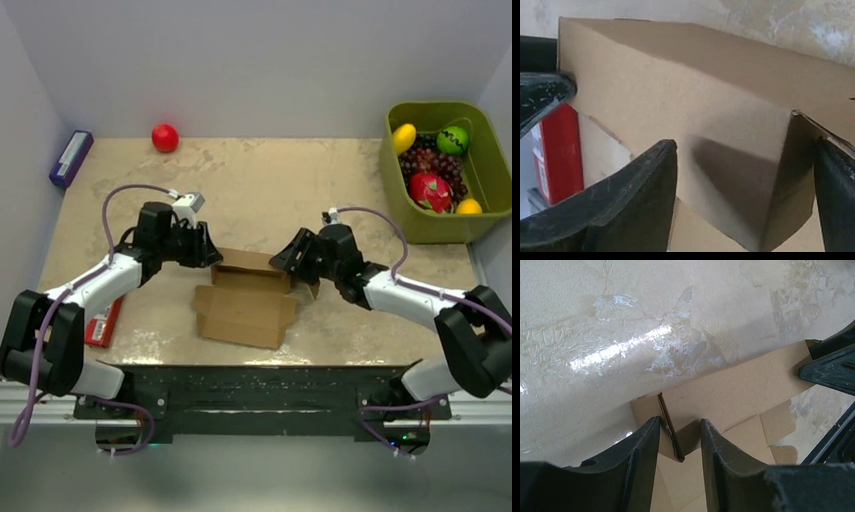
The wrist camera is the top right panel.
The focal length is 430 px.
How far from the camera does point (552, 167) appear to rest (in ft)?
1.702

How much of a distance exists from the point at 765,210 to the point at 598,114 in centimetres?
11.9

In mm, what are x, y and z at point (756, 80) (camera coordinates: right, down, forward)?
(24, -16, 147)

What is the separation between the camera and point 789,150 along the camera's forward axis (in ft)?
0.405

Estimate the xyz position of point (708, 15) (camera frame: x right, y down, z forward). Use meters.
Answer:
(0.014, -0.073, 0.281)

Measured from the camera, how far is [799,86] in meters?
0.149

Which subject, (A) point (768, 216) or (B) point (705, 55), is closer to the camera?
(A) point (768, 216)

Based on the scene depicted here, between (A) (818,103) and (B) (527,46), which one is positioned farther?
(B) (527,46)

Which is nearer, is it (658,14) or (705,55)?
(705,55)

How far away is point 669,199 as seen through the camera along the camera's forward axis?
0.137 meters

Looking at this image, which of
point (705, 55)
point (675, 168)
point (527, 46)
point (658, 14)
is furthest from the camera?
point (658, 14)

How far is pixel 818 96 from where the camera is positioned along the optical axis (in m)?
0.139

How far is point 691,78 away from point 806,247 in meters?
0.150

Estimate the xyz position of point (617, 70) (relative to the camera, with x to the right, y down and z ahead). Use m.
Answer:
(-0.031, -0.025, 0.199)

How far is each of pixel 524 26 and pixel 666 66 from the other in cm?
50.5

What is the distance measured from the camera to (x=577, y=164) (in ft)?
1.752

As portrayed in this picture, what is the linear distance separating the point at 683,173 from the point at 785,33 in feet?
0.360

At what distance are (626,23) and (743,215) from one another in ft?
0.488

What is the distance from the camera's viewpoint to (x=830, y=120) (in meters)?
0.125

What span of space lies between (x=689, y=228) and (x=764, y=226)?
0.754 feet

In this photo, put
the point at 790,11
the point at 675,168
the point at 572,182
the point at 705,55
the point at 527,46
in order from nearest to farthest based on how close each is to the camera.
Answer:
the point at 675,168
the point at 705,55
the point at 790,11
the point at 527,46
the point at 572,182

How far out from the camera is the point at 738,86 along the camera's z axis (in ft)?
0.445

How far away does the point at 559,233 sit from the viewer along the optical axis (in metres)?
0.071
